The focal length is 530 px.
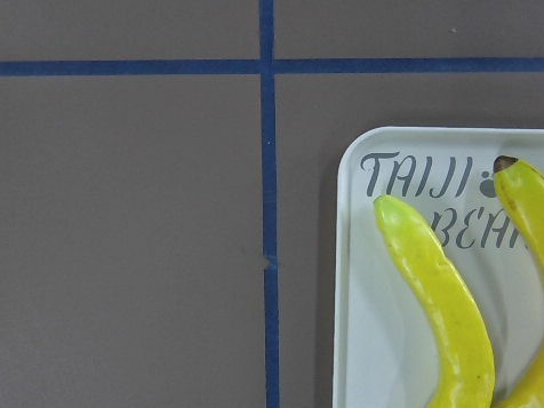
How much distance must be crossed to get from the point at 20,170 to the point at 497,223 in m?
0.337

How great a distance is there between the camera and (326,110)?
1.213 feet

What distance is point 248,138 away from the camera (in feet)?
1.212

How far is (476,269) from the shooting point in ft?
1.256

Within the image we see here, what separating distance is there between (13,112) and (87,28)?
77 millimetres

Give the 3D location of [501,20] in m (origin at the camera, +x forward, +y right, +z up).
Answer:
(0.368, 0.157, 0.126)

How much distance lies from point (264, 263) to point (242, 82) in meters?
0.127

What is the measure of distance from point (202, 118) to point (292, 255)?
0.115 meters

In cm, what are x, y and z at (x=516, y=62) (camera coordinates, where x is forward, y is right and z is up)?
(37.1, 16.9, 9.8)

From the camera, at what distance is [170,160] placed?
1.210ft

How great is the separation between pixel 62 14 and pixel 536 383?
0.412 metres

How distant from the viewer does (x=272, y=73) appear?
36.6 centimetres

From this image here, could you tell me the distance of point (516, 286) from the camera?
38.5 cm

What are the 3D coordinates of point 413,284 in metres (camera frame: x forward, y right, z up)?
(0.353, 0.094, -0.053)

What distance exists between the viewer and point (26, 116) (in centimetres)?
36.3

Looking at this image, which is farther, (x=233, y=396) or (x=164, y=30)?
(x=233, y=396)

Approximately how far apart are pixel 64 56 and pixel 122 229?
123 millimetres

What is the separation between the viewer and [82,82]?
1.188 feet

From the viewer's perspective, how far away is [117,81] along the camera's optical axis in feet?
1.191
